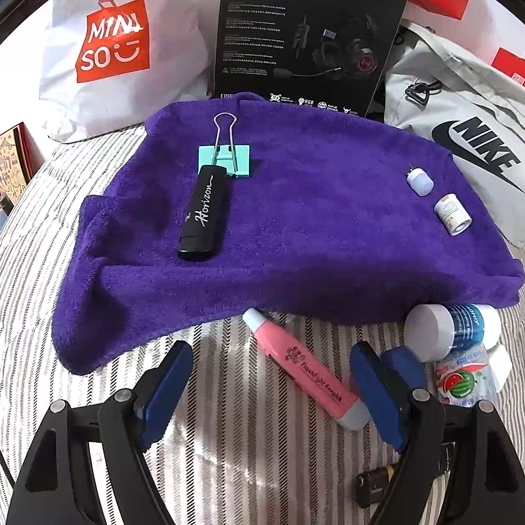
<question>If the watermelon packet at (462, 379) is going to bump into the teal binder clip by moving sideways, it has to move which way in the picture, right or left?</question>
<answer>Left</answer>
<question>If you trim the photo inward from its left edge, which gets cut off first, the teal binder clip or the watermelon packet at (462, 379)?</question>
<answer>The teal binder clip</answer>
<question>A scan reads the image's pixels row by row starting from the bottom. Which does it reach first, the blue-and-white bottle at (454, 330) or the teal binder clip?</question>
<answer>The blue-and-white bottle</answer>
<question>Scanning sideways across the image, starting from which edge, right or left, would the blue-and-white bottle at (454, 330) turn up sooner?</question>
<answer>Right</answer>
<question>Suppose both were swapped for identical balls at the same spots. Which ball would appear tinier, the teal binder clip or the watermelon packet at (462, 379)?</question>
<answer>The teal binder clip</answer>
